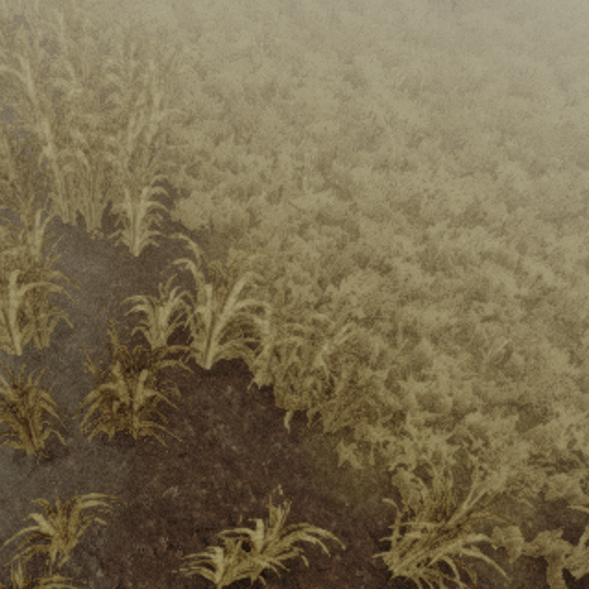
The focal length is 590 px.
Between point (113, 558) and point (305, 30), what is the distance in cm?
978

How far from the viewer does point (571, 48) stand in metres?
12.5

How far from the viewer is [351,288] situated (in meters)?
6.99

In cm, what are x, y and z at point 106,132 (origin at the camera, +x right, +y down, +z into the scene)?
(-223, -191, 662)

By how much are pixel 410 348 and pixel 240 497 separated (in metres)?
2.83

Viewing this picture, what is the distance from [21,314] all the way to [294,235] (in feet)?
11.5

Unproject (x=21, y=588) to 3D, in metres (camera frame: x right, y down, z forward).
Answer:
(-1.99, 2.11, 4.16)

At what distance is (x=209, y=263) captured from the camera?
210 inches

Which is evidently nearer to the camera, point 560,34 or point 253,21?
point 253,21

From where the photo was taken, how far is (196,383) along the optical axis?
21.3 ft

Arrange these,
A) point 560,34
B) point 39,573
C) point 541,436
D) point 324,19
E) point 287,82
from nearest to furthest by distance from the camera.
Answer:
point 39,573 → point 541,436 → point 287,82 → point 324,19 → point 560,34

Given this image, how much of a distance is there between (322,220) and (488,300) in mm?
2435

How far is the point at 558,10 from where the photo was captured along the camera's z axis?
13.9 m

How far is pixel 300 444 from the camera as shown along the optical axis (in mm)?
6345

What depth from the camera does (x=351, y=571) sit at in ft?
18.7

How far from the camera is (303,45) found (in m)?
10.7

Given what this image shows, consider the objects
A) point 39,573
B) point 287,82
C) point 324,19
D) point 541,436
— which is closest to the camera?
point 39,573

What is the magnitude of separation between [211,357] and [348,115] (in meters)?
5.35

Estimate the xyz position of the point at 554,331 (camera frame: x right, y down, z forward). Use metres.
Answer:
(3.31, 0.45, 8.17)

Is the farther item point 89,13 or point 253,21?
point 253,21

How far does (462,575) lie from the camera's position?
595 centimetres

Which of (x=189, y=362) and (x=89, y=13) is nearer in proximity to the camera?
(x=189, y=362)

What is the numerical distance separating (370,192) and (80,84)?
4.14 m
